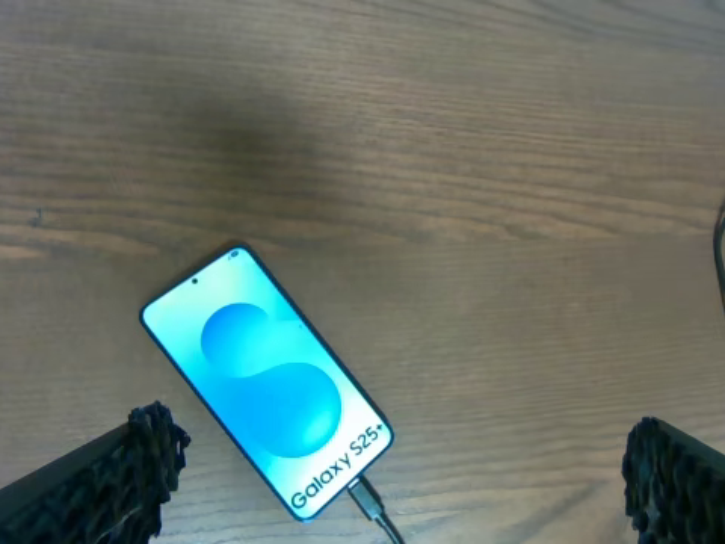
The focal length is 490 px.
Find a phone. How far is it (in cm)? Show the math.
Pixel: (269, 378)
Opposite edges: (188, 275), (350, 481)
Size in the image = √((350 - 188)² + (481 - 275)²) = 262 px
Real size ≈ 15.5 cm
Distance = focal length · real size / size in the image = 490 · 15.5 / 262 = 29.0 cm
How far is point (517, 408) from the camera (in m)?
0.34
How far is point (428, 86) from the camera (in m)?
0.39
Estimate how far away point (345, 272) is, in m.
0.33
